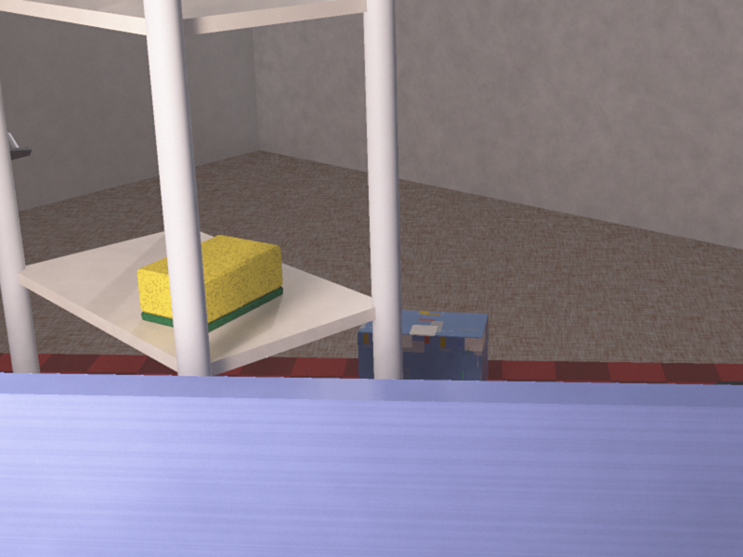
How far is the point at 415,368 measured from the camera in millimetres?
1174

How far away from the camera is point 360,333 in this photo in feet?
3.846

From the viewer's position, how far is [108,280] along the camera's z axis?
894 mm

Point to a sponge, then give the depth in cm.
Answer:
(227, 281), 79.5 cm

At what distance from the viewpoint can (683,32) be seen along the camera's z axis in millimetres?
3620

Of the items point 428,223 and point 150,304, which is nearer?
point 150,304

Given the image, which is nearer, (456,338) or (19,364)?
(19,364)

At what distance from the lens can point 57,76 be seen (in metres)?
4.331

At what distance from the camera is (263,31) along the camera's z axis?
494.1 centimetres

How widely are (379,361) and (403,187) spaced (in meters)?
3.680

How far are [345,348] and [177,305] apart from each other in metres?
2.313

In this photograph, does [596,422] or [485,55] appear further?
[485,55]

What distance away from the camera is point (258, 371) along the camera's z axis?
1.276 m

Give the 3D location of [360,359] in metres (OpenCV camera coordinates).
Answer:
(-0.011, 0.083, 1.182)

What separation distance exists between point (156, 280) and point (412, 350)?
1.399 feet

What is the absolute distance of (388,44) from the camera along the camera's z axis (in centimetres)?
76.0

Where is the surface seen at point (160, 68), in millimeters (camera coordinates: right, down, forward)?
(-121, -120, 658)

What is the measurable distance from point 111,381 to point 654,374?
87.1 centimetres
